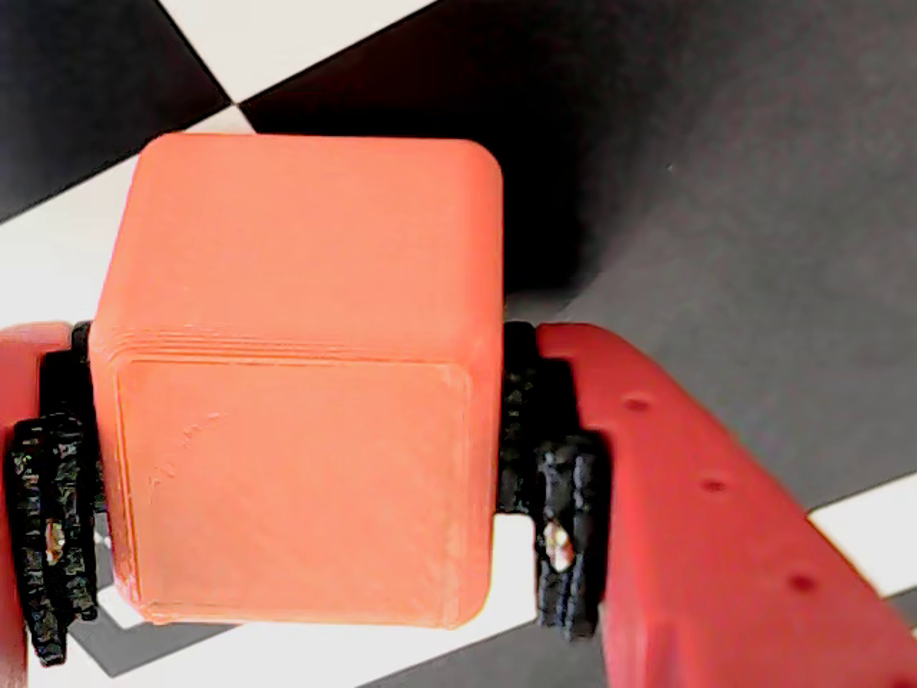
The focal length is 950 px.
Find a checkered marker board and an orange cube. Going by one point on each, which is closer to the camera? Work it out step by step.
Checkered marker board: pixel (708, 158), depth ≈ 14.4 cm
Orange cube: pixel (297, 347), depth ≈ 10.3 cm
Depths: 10.3 < 14.4
Closer to the camera: orange cube
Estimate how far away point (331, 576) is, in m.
0.114
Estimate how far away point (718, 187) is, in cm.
14.7
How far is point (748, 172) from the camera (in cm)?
14.5
